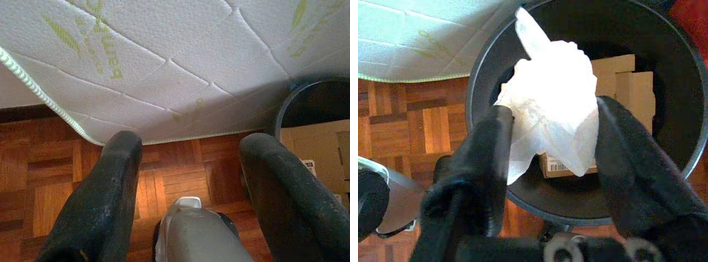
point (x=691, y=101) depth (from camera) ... 267mm.
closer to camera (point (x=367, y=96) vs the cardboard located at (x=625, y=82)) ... The cardboard located at (x=625, y=82).
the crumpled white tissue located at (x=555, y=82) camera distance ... 88mm.
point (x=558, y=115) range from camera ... 85mm.
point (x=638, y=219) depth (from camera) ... 61mm.
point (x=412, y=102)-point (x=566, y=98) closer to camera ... Point (x=566, y=98).
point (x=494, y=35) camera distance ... 287mm.
